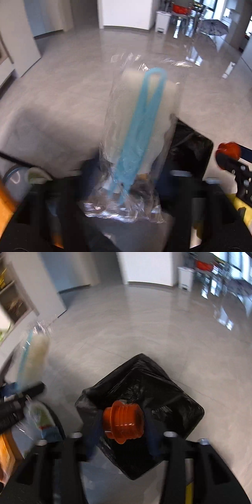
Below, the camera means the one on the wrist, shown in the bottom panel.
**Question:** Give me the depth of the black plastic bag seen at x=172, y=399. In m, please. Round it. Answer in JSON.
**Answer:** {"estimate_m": 0.41}

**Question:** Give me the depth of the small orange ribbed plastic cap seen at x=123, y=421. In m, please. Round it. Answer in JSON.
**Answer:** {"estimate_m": 0.10}

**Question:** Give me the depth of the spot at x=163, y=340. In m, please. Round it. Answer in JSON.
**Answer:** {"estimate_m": 0.75}

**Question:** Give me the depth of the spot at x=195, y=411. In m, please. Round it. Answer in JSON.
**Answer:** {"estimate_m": 0.34}

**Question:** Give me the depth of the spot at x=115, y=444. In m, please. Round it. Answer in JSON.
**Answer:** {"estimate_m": 0.34}

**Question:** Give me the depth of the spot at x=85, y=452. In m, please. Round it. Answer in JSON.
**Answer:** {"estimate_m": 0.06}

